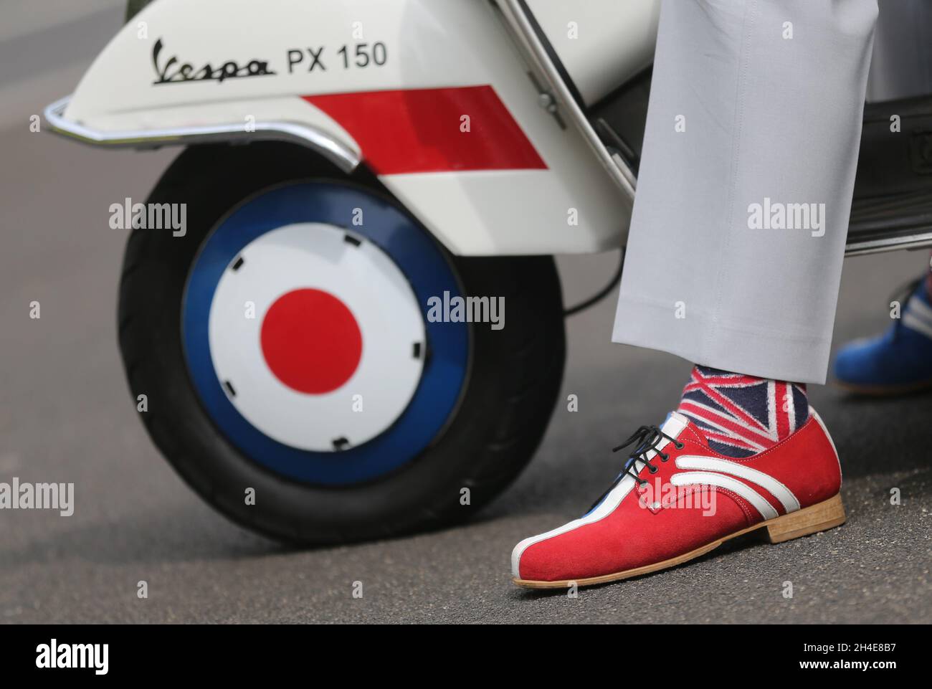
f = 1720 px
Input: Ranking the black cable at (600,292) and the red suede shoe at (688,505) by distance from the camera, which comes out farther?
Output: black cable
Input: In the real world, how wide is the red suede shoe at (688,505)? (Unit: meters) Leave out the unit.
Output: 0.11
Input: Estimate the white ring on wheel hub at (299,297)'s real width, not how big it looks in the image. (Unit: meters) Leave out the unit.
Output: 0.22
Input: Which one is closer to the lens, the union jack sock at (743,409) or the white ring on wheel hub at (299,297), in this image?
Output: union jack sock
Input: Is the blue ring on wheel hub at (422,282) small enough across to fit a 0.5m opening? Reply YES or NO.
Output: YES
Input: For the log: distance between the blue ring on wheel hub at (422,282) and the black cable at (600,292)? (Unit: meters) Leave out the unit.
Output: 0.27
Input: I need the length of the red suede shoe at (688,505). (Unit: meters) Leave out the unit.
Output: 0.28
